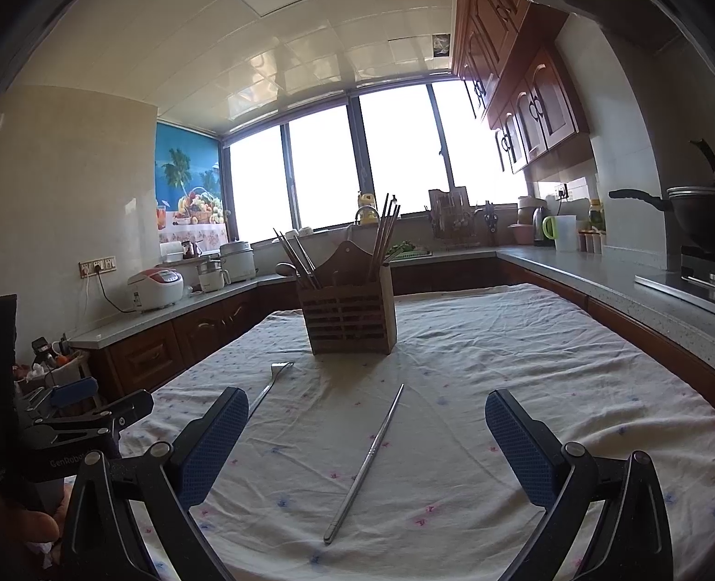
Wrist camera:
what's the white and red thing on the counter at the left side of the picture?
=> it's a rice cooker.
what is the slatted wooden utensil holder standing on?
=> it's standing on a table covered with a white patterned cloth.
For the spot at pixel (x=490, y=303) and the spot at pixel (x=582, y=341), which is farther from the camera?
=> the spot at pixel (x=490, y=303)
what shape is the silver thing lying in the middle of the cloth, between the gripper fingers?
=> long, thin and straight
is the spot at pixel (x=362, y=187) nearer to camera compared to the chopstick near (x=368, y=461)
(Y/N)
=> N
